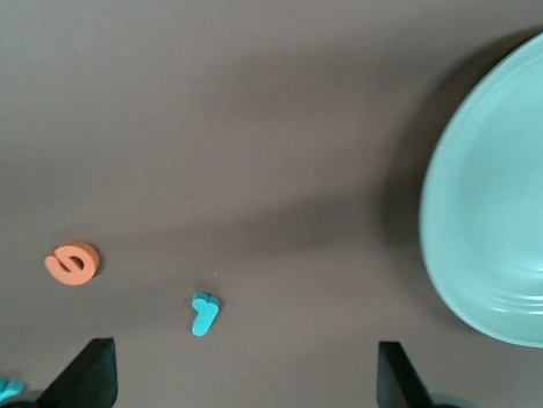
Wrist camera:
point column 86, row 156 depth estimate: 0.24 m
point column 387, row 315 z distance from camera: 0.29 m
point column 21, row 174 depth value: 0.24 m
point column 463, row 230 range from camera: 0.26 m
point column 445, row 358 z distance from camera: 0.30 m
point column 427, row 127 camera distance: 0.24 m
